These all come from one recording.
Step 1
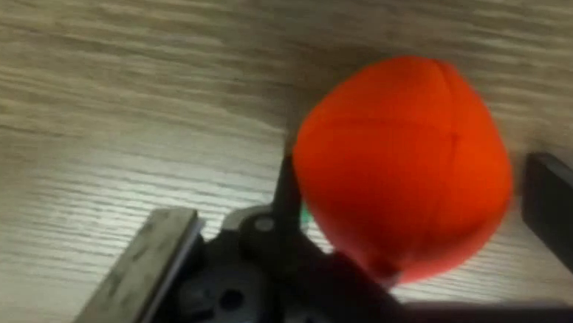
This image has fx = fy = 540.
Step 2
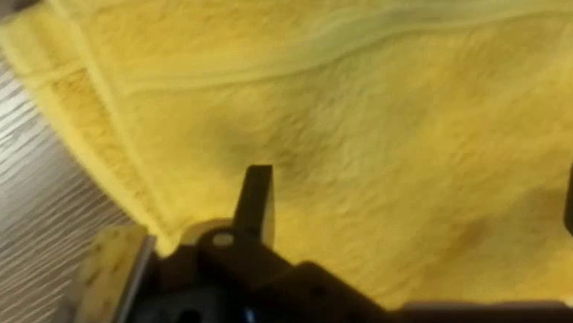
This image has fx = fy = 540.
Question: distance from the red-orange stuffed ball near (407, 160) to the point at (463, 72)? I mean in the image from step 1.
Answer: Looks like 4.1 cm.

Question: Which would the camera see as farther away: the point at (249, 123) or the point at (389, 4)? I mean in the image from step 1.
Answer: the point at (249, 123)

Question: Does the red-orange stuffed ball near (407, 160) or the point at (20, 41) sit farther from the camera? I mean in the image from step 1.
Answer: The point at (20, 41) is further.

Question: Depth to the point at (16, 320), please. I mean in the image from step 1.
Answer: Approximately 21.6 cm.

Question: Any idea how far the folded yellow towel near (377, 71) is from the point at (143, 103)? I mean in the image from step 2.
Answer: The distance is about 6.8 cm.

